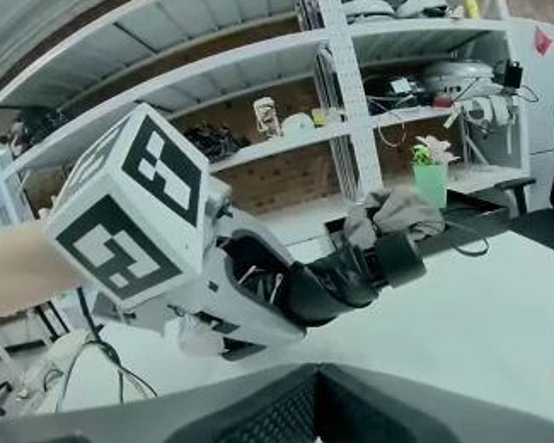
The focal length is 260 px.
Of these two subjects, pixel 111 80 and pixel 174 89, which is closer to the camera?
pixel 174 89

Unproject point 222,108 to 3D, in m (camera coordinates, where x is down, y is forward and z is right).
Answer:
(-0.748, 1.673, -0.374)

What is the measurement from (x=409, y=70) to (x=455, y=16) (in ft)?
2.12

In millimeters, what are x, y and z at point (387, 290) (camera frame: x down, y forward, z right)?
(91, 312, 145)

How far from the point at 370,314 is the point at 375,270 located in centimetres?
13.9

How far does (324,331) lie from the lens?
283 millimetres

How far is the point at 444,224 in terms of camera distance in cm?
36.4

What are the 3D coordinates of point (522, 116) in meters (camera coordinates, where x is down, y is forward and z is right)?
(-0.612, 0.973, 1.293)

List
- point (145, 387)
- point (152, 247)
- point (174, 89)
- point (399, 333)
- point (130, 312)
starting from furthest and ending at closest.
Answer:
point (174, 89) → point (145, 387) → point (399, 333) → point (130, 312) → point (152, 247)

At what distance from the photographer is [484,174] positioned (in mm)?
1166

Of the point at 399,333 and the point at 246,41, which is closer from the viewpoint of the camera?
the point at 399,333

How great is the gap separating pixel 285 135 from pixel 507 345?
112.8 cm

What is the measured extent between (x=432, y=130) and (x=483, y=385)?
1949mm

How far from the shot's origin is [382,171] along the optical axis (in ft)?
5.67

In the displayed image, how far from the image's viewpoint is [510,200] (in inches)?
48.91

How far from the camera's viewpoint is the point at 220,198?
177mm

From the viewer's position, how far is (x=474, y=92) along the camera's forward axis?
978 millimetres

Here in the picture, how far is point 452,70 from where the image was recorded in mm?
1051

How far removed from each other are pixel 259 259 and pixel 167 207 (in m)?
0.13

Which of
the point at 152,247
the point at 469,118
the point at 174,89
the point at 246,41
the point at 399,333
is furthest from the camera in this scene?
the point at 246,41

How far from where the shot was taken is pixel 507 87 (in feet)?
3.03

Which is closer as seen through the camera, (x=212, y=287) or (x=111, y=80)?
(x=212, y=287)

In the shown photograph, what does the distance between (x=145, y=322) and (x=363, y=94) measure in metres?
1.16
